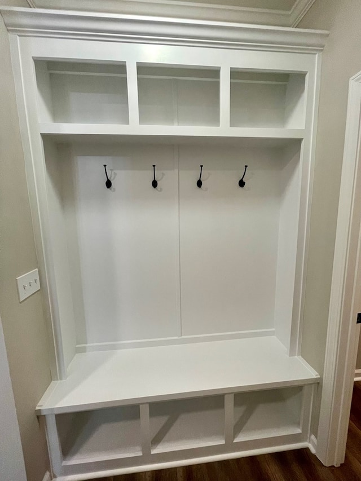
Give me a length estimate for the white side panel at (59, 251). In m, please.
1.12 meters
How long is it, the upper shelf cubby at (82, 92), in m?
0.44 meters
Estimate the white light switch plate's real width, not how big it looks in the image. In m, please.
0.15 meters
